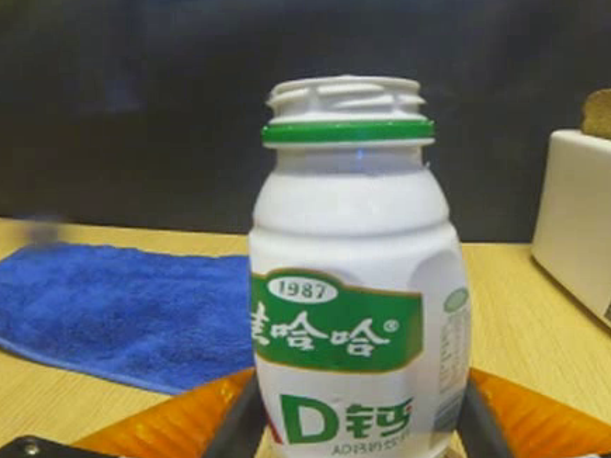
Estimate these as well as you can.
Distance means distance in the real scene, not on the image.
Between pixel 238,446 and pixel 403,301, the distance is 7 cm.
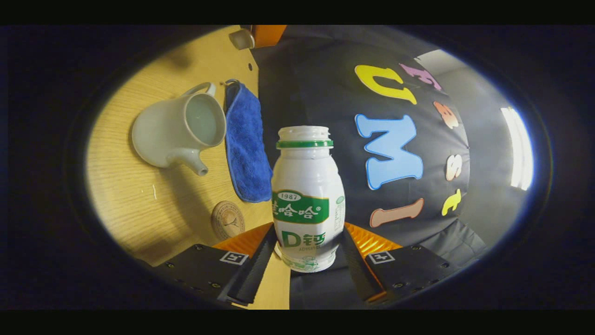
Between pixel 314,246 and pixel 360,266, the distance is 5 cm.
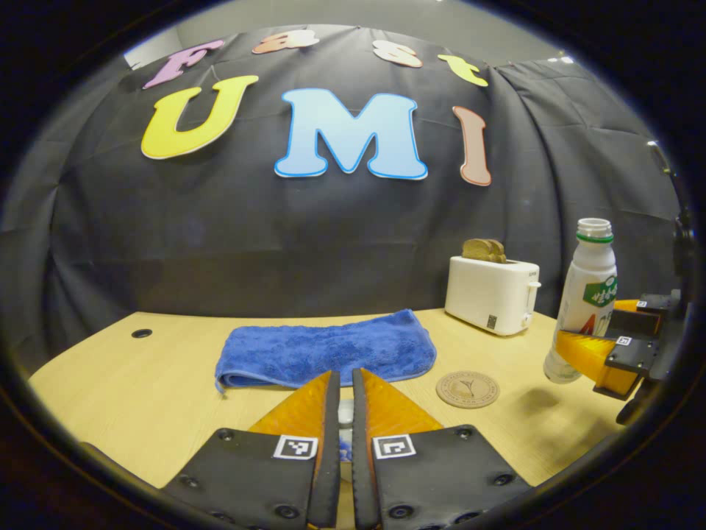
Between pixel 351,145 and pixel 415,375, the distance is 65 cm.
